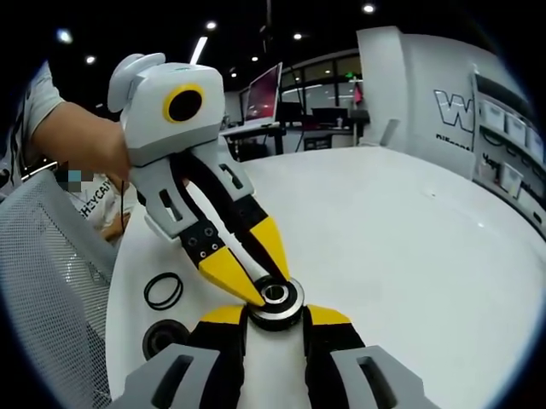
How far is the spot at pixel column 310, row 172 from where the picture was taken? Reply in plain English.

The spot at pixel column 310, row 172 appears at a camera distance of 415 millimeters.

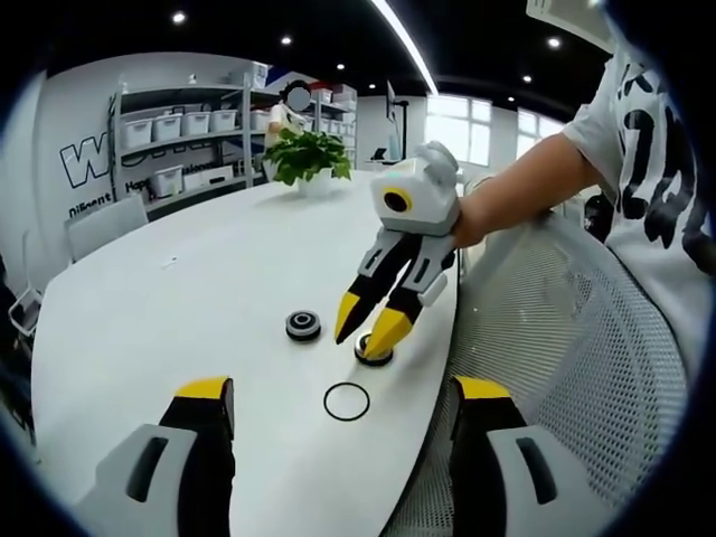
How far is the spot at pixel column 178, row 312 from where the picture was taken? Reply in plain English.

The spot at pixel column 178, row 312 appears at a camera distance of 299 millimeters.

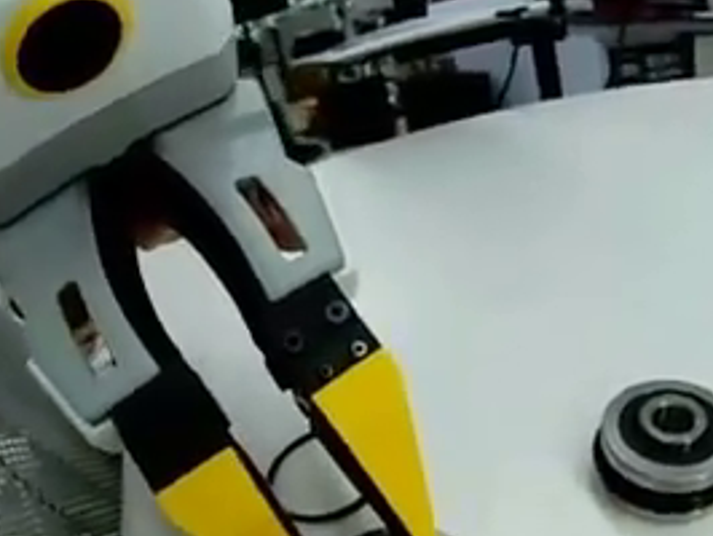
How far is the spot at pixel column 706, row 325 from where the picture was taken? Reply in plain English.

The spot at pixel column 706, row 325 appears at a camera distance of 197 millimeters.

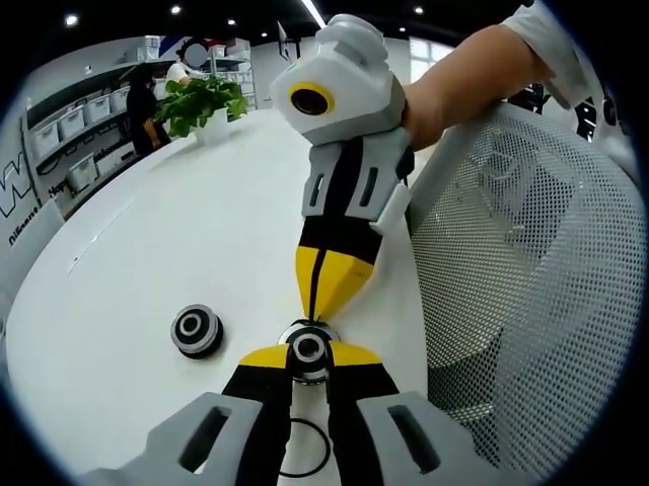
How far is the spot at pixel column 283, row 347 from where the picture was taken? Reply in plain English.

The spot at pixel column 283, row 347 appears at a camera distance of 105 millimeters.

